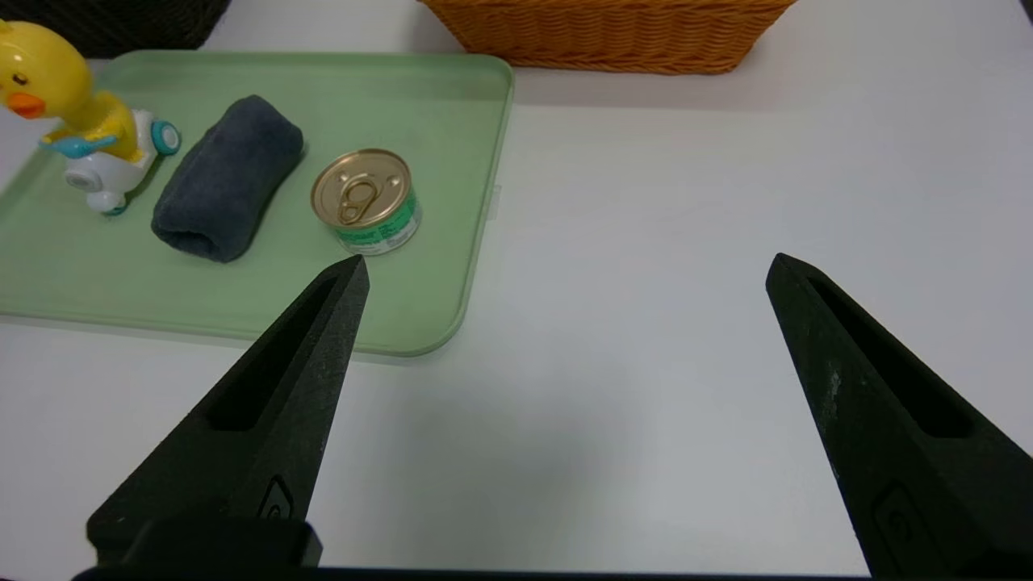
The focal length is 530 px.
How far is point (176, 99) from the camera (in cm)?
44.9
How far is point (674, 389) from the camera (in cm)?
29.1
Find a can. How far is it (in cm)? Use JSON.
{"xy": [366, 200], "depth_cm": 32.8}
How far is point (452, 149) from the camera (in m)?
0.392
